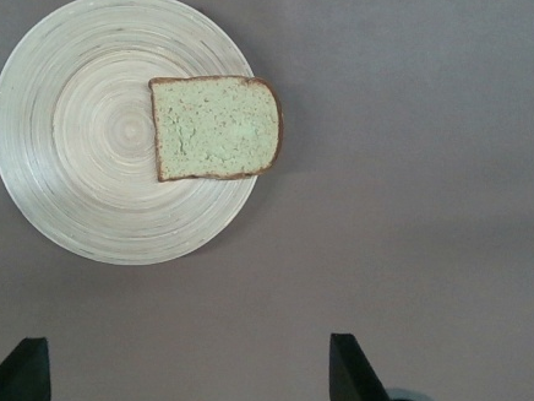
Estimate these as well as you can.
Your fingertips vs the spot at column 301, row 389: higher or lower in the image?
The fingertips are higher in the image.
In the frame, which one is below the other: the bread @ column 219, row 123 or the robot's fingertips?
In the frame, the robot's fingertips are below the bread @ column 219, row 123.
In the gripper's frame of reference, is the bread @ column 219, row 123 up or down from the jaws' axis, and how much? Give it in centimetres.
Go 7.6 cm up.
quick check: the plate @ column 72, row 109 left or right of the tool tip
Left.
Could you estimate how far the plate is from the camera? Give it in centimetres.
Depth: 54.9 cm.
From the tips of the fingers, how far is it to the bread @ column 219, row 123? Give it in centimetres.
Approximately 36.1 cm.
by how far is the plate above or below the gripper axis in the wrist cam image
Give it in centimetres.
9.2 cm up in the wrist view.
